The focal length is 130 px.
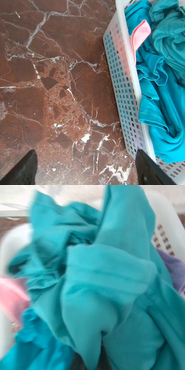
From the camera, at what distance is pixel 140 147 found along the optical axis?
24.3 cm

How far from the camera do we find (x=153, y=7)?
0.215m

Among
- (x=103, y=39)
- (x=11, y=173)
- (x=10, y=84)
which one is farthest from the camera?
(x=103, y=39)

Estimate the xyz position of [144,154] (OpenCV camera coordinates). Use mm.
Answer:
(34, 38, 89)

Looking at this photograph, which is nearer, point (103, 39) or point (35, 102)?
point (35, 102)

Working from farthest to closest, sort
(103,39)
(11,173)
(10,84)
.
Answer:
1. (103,39)
2. (10,84)
3. (11,173)

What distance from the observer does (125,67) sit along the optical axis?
238 millimetres

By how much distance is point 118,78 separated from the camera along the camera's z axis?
10.65 inches

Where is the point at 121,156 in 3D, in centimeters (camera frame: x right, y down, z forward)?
(6.8, 14.0, 31.6)

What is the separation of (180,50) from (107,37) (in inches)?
5.55

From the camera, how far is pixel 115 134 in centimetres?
31.2

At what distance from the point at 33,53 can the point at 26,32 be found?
0.037 metres

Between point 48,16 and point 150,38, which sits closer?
point 150,38

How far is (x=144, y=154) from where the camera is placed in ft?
0.292

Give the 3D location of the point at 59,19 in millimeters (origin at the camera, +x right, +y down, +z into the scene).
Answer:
(-70, -145, 259)

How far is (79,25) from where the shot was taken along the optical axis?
11.13 inches

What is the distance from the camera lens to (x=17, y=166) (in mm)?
77

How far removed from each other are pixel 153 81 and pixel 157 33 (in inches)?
3.09

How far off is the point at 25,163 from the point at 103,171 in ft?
0.815

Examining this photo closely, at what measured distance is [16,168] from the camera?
0.247 ft

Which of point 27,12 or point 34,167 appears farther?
point 27,12

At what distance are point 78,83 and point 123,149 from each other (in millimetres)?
186
